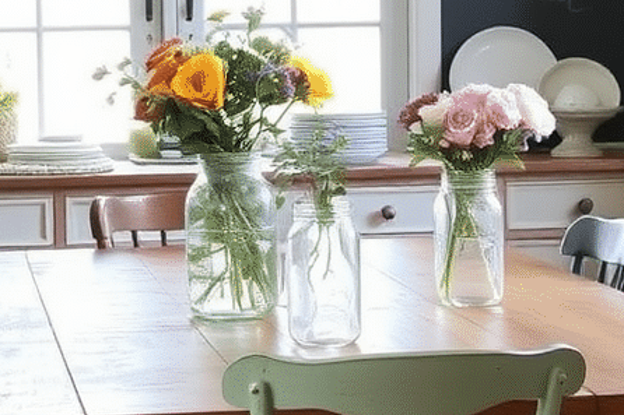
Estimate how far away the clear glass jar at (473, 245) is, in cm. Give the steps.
Edge pixels: (467, 172), (471, 306)
Real size ≈ 23.9 cm
Size in the image = √((471 − 467)² + (306 − 172)²) = 134 px
Focal length ≈ 1900 px
Depth = focal length × real size / size in the image = 1900 × 23.9 / 134 = 338.9 cm
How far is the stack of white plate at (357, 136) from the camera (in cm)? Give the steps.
Edge pixels: (290, 135), (388, 138)
Real size ≈ 28.1 cm
Size in the image = √((388 − 290)² + (138 − 135)²) = 98 px
Depth = focal length × real size / size in the image = 1900 × 28.1 / 98 = 544.8 cm
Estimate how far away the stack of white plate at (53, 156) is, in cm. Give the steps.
Edge pixels: (7, 159), (111, 159)
Real size ≈ 29.0 cm
Size in the image = 111 − 7 = 104 px
Depth = focal length × real size / size in the image = 1900 × 29.0 / 104 = 529.8 cm
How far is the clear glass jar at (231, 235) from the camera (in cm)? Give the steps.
Edge pixels: (224, 152), (232, 320)
Real size ≈ 28.2 cm
Size in the image = √((232 − 224)² + (320 − 152)²) = 168 px
Depth = focal length × real size / size in the image = 1900 × 28.2 / 168 = 318.9 cm
